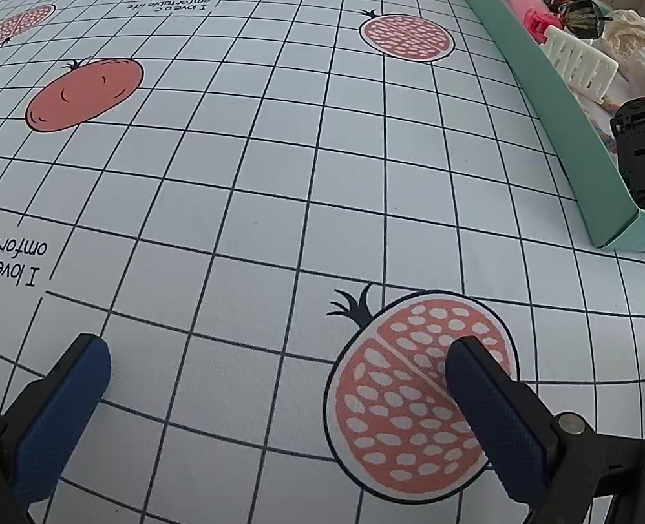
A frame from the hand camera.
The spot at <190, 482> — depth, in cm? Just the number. 9.6
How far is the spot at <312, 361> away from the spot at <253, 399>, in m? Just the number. 0.021
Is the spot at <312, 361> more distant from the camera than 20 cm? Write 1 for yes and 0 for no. 0
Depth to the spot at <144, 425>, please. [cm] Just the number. 10.2
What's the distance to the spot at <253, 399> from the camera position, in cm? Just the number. 11.1
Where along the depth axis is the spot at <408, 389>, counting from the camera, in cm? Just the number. 11.7
